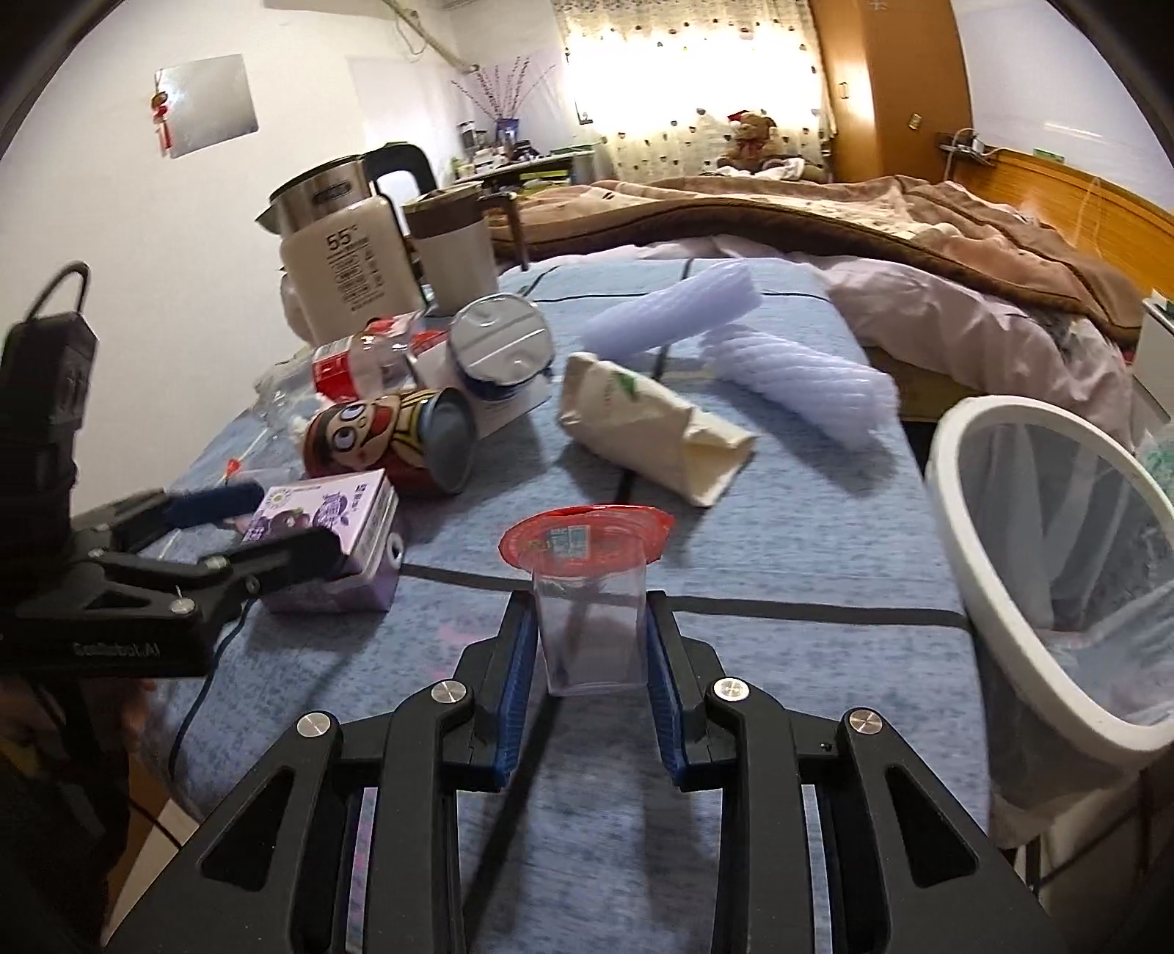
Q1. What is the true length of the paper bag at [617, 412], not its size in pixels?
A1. Probably 8.9 centimetres.

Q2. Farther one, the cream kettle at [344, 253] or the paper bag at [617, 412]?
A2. Probably the cream kettle.

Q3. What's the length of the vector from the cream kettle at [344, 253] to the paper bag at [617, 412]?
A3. Roughly 39.0 centimetres.

